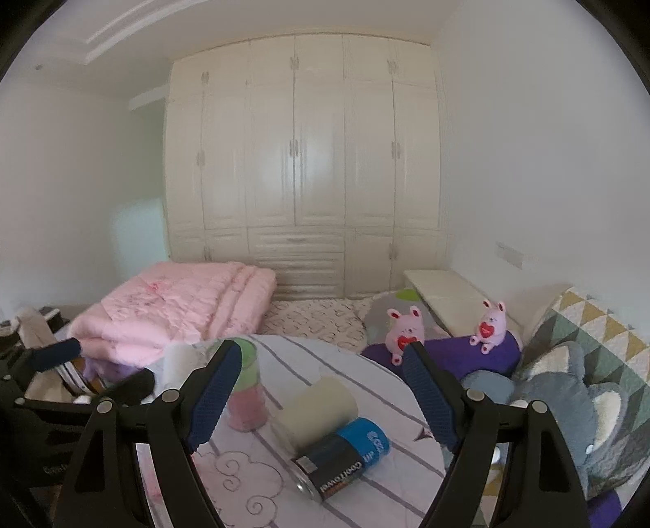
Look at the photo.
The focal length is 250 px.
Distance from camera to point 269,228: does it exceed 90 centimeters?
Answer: yes
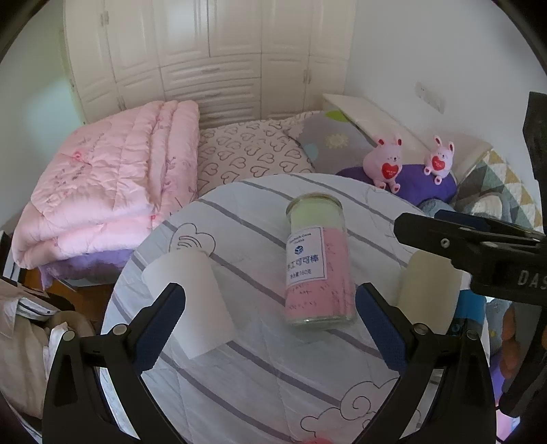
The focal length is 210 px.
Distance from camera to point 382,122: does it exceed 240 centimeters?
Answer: no
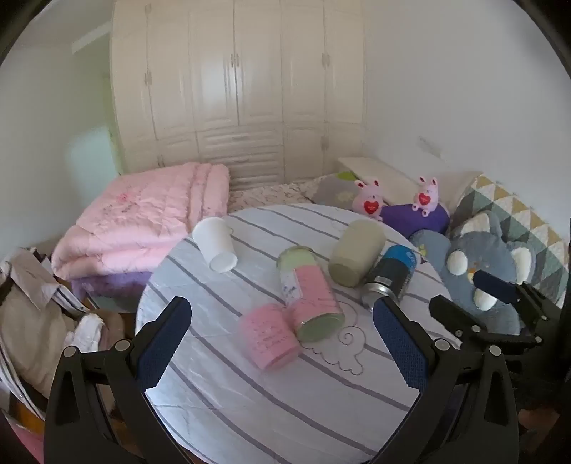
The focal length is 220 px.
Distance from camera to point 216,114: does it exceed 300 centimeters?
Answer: no
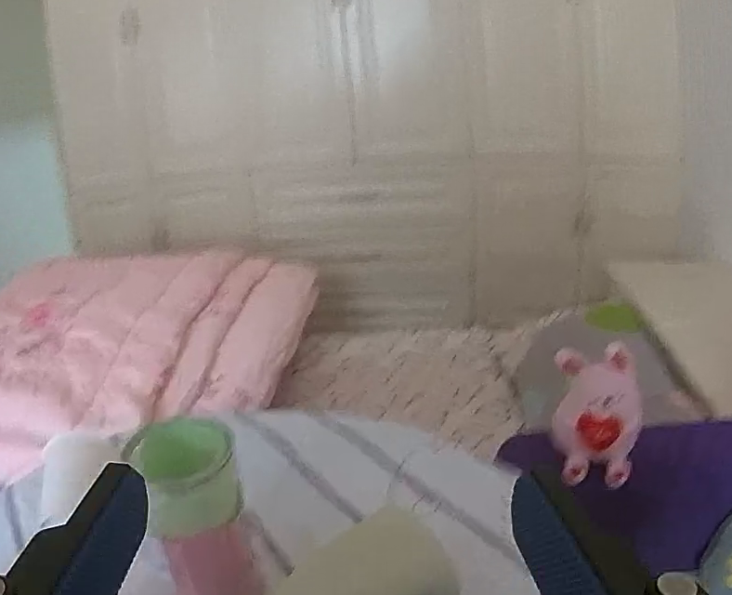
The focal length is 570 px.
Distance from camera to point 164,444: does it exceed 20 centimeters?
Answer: yes
